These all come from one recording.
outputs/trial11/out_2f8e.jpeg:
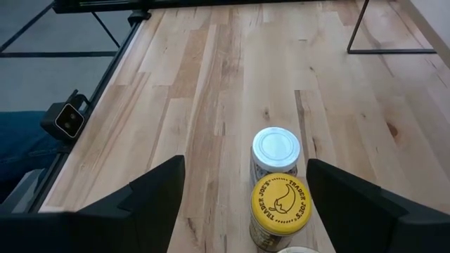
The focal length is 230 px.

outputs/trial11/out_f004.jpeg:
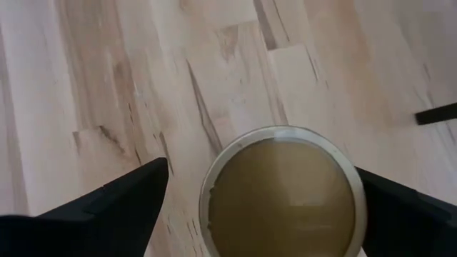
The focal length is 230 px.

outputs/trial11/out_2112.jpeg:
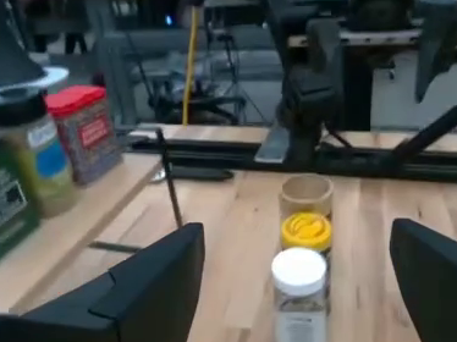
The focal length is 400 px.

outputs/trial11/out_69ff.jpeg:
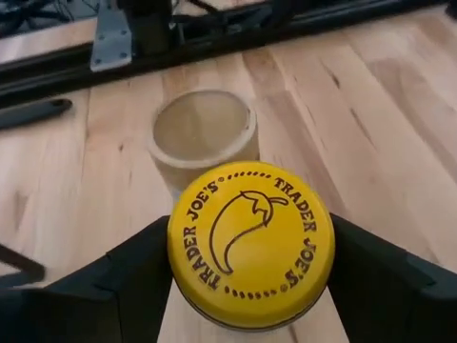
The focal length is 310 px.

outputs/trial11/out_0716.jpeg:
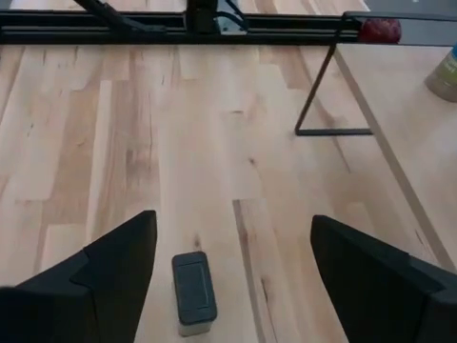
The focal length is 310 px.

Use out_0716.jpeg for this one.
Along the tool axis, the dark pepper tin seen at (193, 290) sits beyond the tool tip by 10.9 cm.
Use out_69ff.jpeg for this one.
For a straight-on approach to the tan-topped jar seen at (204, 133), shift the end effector 1.9 cm to the left and 2.1 cm up.
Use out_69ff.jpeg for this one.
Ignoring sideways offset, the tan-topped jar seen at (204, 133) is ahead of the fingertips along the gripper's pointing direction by 6.0 cm.
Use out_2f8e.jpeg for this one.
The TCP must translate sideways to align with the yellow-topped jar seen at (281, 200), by 3.4 cm to the right.
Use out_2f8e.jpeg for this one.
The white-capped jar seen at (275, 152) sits 10.8 cm from the gripper's fingertips.
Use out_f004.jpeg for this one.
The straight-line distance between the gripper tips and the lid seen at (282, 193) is 3.1 cm.
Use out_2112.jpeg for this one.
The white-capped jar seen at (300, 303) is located 23.5 cm from the end effector's fingertips.
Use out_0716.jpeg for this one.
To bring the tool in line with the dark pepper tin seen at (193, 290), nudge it left.
